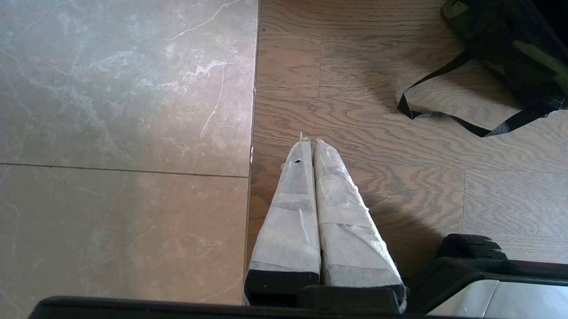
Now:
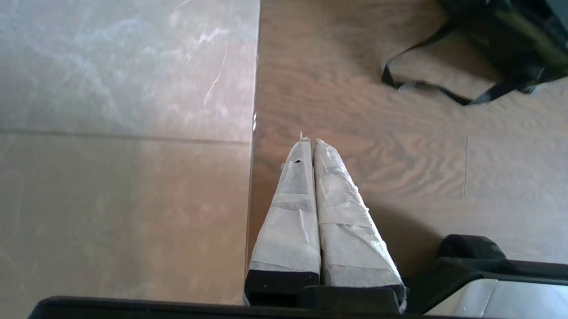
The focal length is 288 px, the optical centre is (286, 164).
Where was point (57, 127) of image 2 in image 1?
[52, 160]
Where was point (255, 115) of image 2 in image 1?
[252, 148]
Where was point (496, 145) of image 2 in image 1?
[495, 178]
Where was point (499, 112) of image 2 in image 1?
[498, 145]
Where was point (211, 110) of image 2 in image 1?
[208, 143]
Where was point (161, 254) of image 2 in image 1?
[158, 288]
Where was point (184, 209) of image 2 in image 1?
[181, 242]
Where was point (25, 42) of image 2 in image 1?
[20, 74]
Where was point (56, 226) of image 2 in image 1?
[52, 259]
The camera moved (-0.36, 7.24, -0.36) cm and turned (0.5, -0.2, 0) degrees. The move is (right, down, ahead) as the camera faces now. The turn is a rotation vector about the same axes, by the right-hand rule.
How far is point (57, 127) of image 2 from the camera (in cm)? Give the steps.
Match in image 1: (52, 160)
Lens distortion: small
Without the rotation = (52, 160) rotated by (-0.5, 0.2, 0) degrees = (54, 163)
Disparity in y = 163 − 127 = 36 px
Pixels from centre = 163 − 164 = -1 px
Depth = (focal length × move down − pixels from centre × move ahead) ÷ disparity = (288 × 7.24 − (-1) × (-0.36)) ÷ 36 = (2085.12 − 0.36) ÷ 36 = 2084.76 ÷ 36 = 57.9 cm
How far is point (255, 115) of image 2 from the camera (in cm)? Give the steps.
Match in image 1: (252, 148)
Lens distortion: small
Without the rotation = (252, 148) rotated by (-0.5, 0.2, 0) degrees = (253, 151)
Disparity in y = 151 − 115 = 36 px
Pixels from centre = 151 − 164 = -13 px
Depth = (focal length × move down − pixels from centre × move ahead) ÷ disparity = (288 × 7.24 − (-13) × (-0.36)) ÷ 36 = (2085.12 − 4.68) ÷ 36 = 2080.44 ÷ 36 = 57.8 cm
